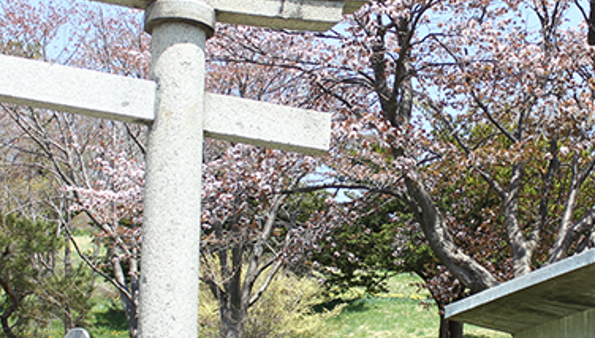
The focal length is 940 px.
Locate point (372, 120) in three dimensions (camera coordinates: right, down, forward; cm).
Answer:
(108, -69, 1340)

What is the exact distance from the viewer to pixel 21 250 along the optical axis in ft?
75.3

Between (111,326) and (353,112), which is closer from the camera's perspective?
(353,112)

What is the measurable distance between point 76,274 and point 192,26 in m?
20.2

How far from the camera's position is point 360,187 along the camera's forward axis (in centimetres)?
1427

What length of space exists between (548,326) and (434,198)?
4.77 m

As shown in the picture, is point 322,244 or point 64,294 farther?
point 64,294

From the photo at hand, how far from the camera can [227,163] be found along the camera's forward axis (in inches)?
589

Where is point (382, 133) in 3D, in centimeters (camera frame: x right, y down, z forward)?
(124, -52, 1362)

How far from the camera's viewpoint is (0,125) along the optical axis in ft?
101

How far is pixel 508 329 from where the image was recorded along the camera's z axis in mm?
12596

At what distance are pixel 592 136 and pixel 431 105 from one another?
9.56 feet

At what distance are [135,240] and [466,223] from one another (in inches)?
321

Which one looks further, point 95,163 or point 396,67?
point 95,163

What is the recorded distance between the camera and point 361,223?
82.6 feet

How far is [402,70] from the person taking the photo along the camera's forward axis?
13.9m

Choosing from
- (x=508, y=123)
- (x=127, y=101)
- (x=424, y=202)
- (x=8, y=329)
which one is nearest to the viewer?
(x=127, y=101)

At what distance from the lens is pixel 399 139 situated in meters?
13.5

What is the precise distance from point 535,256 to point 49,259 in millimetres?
16034

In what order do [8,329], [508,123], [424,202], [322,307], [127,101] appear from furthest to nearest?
[322,307] > [8,329] > [508,123] > [424,202] > [127,101]

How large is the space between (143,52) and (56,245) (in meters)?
7.17

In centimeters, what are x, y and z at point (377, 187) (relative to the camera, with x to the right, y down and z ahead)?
(122, 27, 1423)

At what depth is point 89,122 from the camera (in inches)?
936
